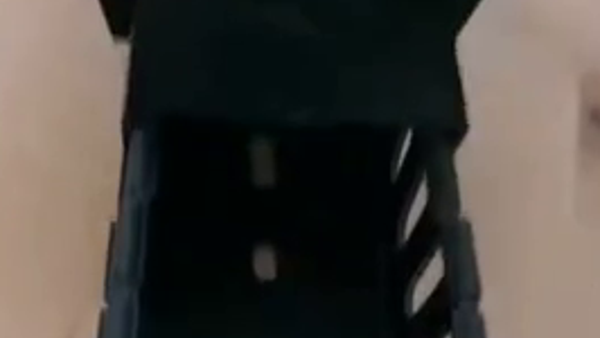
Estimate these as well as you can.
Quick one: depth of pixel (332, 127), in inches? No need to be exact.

4 in.

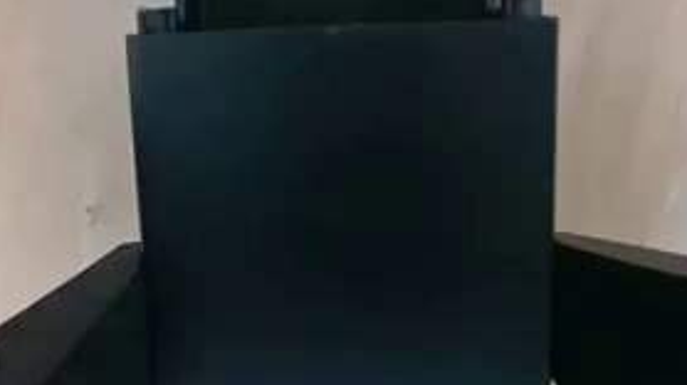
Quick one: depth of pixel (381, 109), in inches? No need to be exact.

4 in.

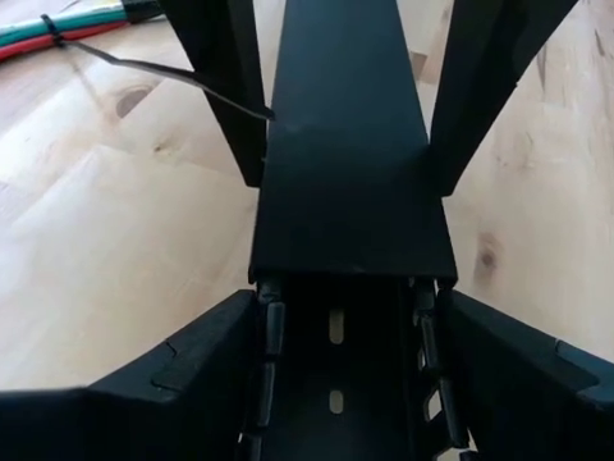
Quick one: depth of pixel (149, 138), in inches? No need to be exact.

8 in.

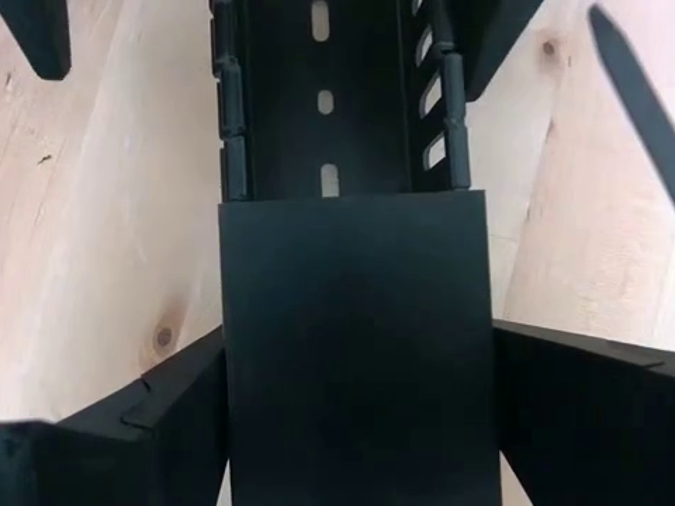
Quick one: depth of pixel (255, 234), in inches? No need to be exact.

3 in.

